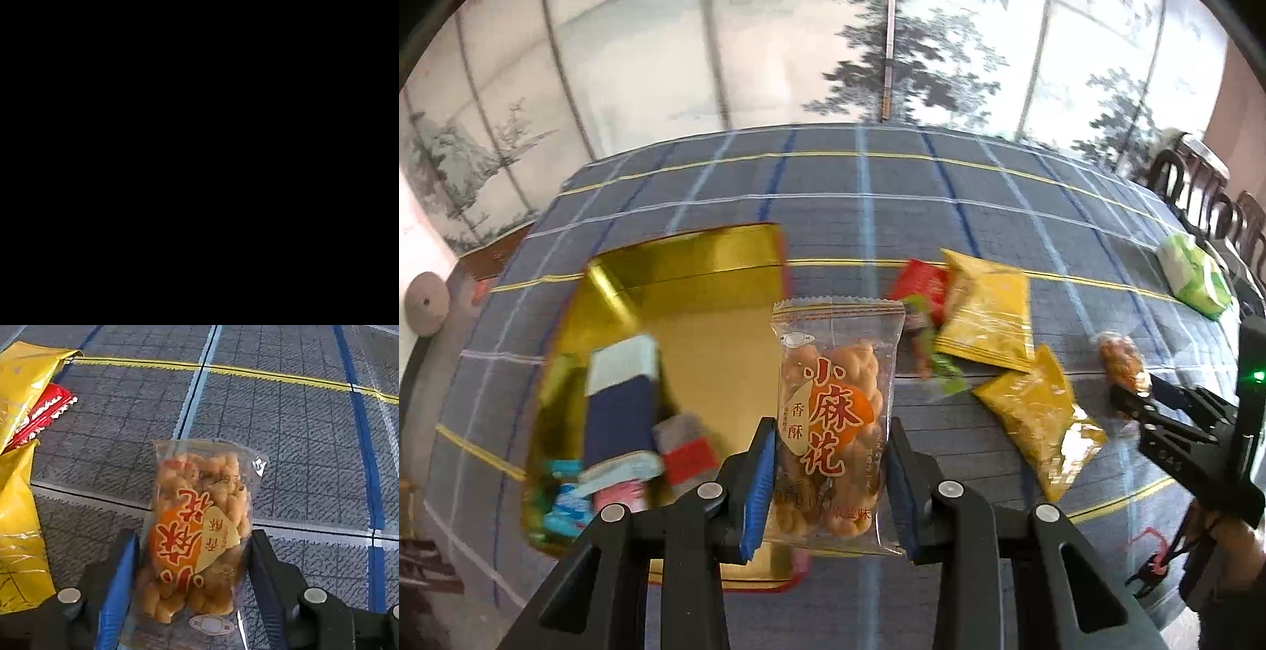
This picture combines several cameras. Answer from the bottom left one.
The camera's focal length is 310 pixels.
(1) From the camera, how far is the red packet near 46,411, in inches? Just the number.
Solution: 6.5
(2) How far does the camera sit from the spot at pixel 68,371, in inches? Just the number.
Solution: 7.8
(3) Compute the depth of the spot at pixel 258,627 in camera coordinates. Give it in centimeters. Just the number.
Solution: 11.1
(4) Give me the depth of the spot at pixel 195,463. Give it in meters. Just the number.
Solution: 0.123
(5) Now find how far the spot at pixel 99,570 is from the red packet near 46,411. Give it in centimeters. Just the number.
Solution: 12.1
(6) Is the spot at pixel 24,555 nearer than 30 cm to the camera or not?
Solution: Yep.
